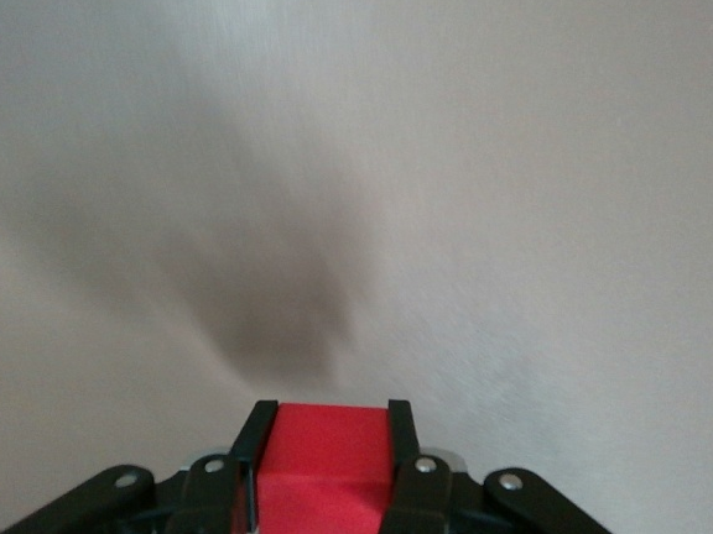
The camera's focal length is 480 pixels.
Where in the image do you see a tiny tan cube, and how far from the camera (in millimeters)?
not in the image
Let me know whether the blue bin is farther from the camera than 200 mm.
not in frame
